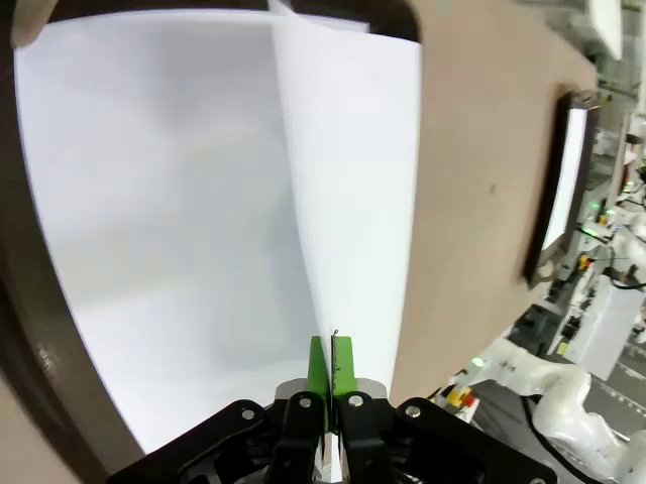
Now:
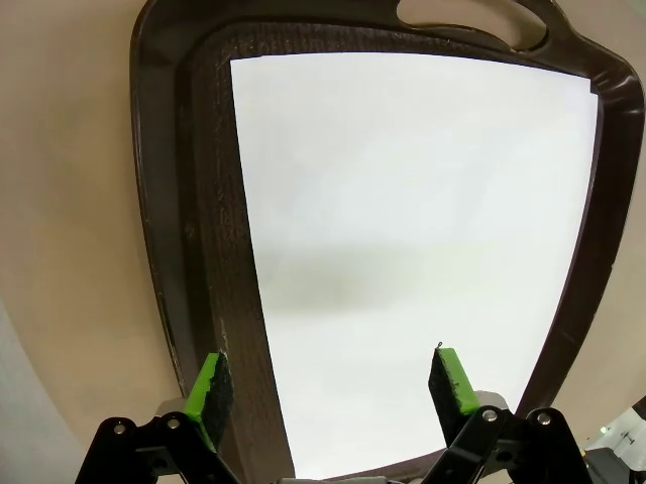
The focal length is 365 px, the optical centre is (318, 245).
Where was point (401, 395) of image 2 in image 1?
[208, 346]
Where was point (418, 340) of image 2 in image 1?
[204, 284]
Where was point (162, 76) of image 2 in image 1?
out of view
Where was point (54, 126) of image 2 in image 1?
out of view
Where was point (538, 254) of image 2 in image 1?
[317, 184]
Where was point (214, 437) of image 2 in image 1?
on the gripper
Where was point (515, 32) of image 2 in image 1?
out of view
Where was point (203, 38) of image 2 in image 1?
out of view
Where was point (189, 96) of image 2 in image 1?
out of view
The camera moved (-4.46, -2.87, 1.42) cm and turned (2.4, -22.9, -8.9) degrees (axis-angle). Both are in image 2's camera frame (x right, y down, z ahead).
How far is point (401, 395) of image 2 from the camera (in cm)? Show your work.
Same point in image 1: (208, 346)
Lens distortion: too large to triangulate
Depth by eye ~ 23.0 cm
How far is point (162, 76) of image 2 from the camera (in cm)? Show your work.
Same point in image 1: out of view, so can't triangulate
Depth by eye ~ 11.6 cm
